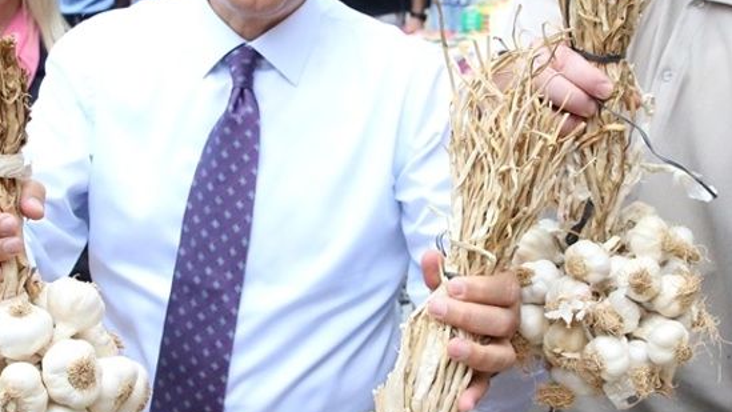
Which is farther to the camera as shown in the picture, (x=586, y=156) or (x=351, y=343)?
(x=351, y=343)

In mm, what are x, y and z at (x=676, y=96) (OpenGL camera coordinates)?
(500, 176, -1744)

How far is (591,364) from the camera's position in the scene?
1.35 metres

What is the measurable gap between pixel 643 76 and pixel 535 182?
530 mm

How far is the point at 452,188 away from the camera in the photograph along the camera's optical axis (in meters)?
1.40

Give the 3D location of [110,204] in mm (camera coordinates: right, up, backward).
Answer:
(-406, 2, -1790)

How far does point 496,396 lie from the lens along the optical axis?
5.22 feet

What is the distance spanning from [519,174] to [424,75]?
0.53 m

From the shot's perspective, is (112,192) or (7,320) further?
(112,192)

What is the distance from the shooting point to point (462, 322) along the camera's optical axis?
4.26 feet

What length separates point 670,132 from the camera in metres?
1.76

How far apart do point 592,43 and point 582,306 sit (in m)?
0.35

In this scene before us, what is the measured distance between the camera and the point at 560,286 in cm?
137

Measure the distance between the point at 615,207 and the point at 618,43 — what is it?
0.72 feet

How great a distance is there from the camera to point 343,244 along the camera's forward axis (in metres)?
1.76

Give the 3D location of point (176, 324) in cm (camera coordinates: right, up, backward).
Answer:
(-30, -19, -175)

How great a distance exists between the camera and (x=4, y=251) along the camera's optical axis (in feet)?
4.48

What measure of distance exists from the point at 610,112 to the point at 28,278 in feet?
2.53

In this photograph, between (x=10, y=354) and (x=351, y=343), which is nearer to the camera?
(x=10, y=354)

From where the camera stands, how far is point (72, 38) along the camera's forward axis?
1879mm

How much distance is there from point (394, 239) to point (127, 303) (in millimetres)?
447
